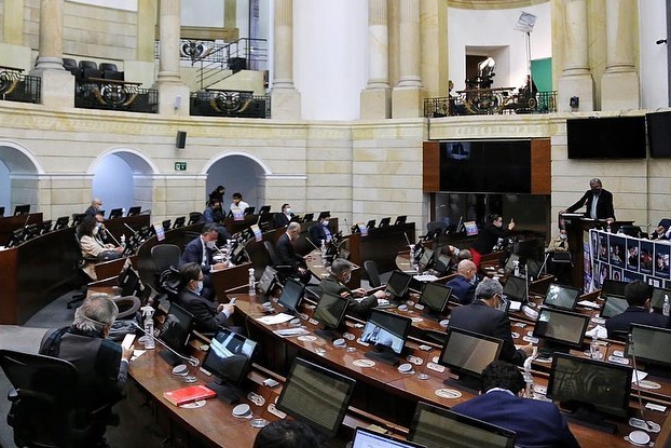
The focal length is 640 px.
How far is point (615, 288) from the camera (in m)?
8.227
